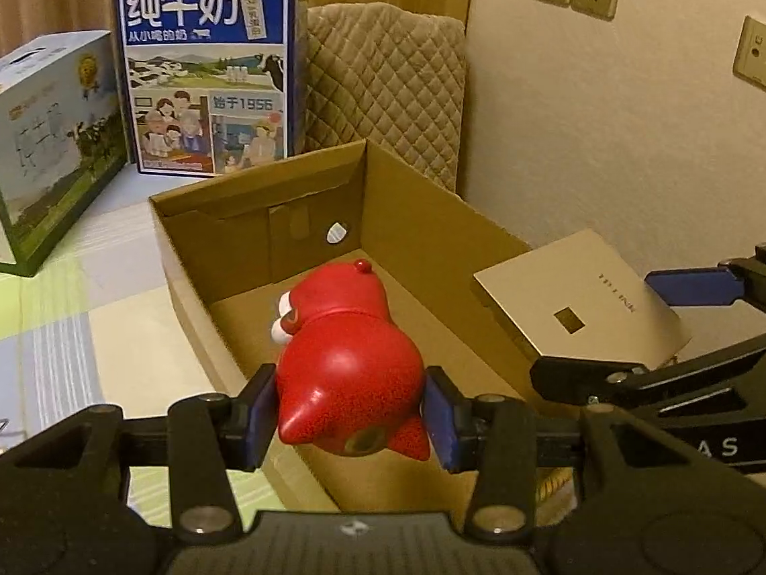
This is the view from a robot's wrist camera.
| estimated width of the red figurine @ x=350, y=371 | 1.6 in |
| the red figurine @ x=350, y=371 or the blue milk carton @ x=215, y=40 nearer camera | the red figurine |
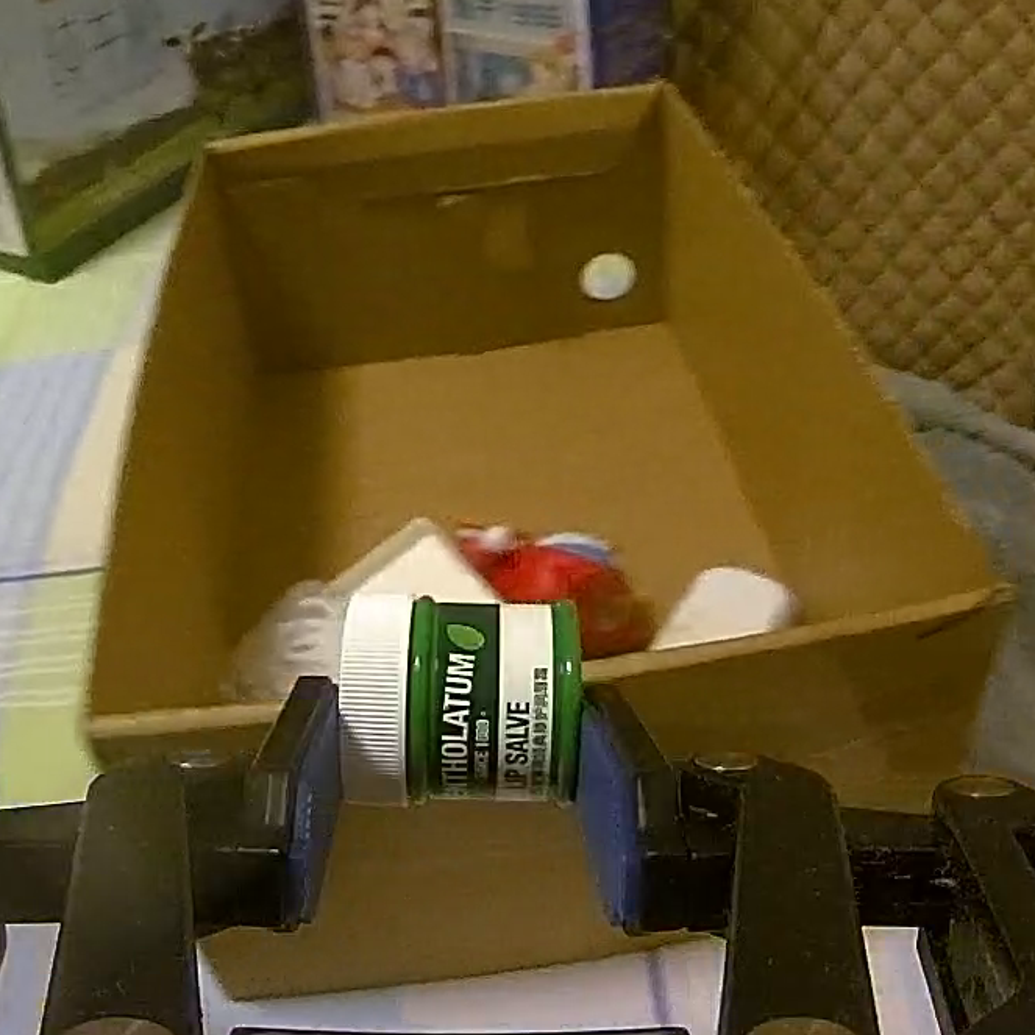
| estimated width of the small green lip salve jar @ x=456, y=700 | 1.1 in |
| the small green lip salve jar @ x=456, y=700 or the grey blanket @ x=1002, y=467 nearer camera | the small green lip salve jar |
